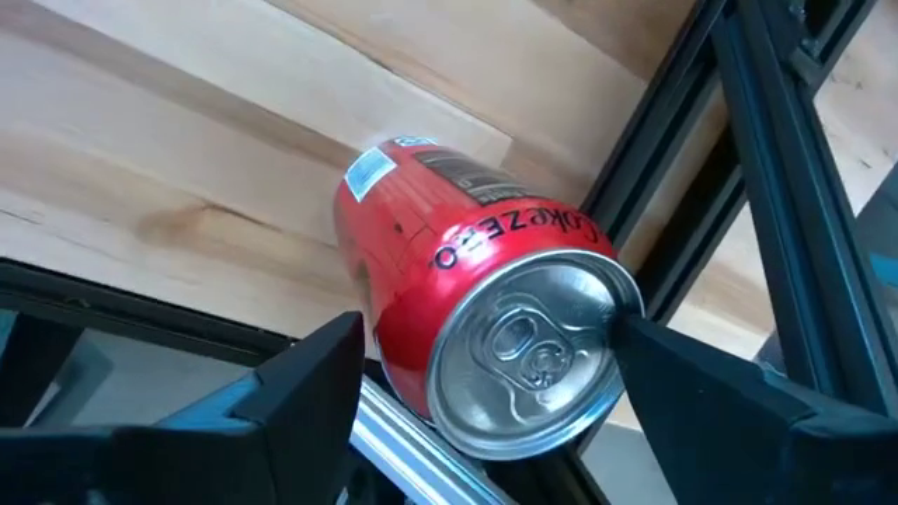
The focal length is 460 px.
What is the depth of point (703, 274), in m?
0.26
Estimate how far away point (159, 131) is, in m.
0.17
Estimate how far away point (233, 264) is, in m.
0.20
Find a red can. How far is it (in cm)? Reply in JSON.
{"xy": [463, 309], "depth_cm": 9.2}
